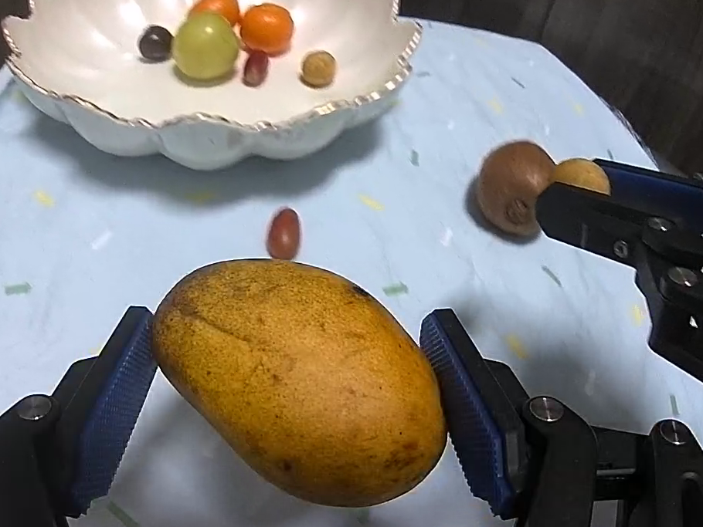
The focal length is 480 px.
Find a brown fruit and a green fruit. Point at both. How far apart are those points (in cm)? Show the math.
Brown fruit: pixel (516, 171), depth: about 24.8 cm
Green fruit: pixel (207, 45), depth: about 30.7 cm
Gap in the image plane: about 20.4 cm
Depth gap = 30.7 - 24.8 = 5.9 cm
Total distance = sqrt(gap in the image plane^2 + depth gap^2) = sqrt(20.4^2 + 5.9^2) = 21.2 cm
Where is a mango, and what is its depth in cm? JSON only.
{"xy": [297, 366], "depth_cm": 8.9}
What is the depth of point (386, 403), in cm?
8.5
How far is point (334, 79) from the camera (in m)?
0.346
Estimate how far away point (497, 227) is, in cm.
27.4
